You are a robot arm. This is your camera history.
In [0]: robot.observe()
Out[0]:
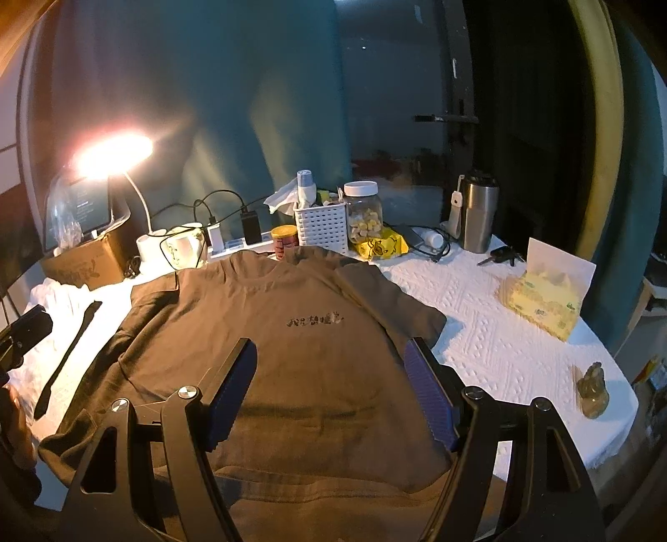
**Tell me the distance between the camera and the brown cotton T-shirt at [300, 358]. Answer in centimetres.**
30.5

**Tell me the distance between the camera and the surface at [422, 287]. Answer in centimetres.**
41.2

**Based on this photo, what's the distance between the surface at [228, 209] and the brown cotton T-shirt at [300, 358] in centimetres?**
39.2

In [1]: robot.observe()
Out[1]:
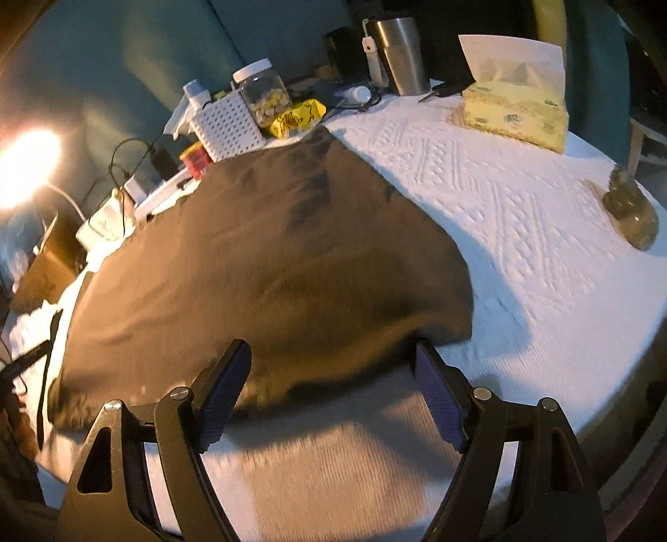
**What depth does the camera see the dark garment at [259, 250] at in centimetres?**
18.8

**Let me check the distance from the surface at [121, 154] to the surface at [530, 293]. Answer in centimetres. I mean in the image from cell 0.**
74.8

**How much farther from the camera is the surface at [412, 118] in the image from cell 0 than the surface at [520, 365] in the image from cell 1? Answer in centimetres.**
44.6

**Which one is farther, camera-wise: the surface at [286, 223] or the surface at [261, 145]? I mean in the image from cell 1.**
surface at [261, 145]

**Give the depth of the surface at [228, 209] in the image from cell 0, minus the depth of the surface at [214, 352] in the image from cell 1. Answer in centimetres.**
38.7

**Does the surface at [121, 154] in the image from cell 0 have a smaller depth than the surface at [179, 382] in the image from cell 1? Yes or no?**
No

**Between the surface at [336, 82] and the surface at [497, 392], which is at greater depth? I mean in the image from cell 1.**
surface at [336, 82]

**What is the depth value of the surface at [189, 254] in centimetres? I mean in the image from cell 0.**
52.1

